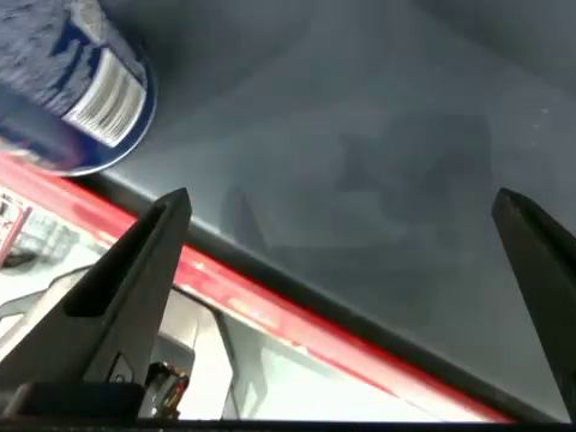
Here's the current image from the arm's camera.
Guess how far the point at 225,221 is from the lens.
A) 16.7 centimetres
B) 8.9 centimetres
A) 16.7 centimetres
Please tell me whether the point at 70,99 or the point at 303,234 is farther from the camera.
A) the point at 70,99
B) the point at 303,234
B) the point at 303,234
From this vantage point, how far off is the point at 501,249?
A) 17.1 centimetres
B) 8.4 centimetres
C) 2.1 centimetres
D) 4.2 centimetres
A) 17.1 centimetres
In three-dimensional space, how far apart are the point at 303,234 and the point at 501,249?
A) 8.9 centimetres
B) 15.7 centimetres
A) 8.9 centimetres
